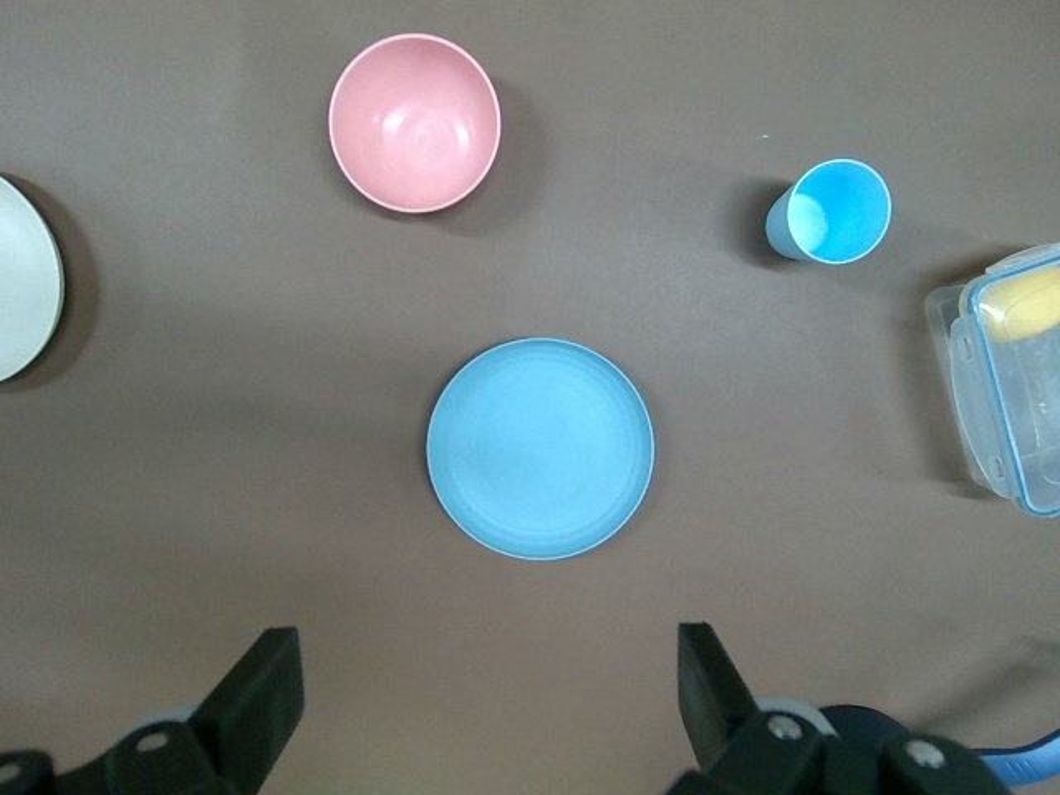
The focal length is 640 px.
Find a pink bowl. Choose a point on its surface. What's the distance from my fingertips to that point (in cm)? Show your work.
Where the fingertips would meet: at (491, 633), depth: about 16.4 cm
Pink bowl: at (414, 116), depth: about 54.2 cm
Ahead = object depth - fingertip depth = 54.2 - 16.4 = 37.8 cm
Right of the fingertips: about -9.0 cm
Down from the fingertips: about -30.0 cm
Straight-line distance = sqrt(ahead^2 + right^2 + down^2) = sqrt(37.8^2 + (-9.0)^2 + (-30.0)^2) = 49.1 cm
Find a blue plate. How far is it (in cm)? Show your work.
Position in the image: (539, 434)
Edges: (428, 448), (653, 448)
Size in the image = 653 - 428 = 225 px
True size: about 20.4 cm
Distance from the camera = focal length * true size / size in the image = 640 * 20.4 / 225 = 58.0 cm
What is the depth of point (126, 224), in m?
0.57
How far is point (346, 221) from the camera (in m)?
0.57
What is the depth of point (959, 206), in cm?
55.1
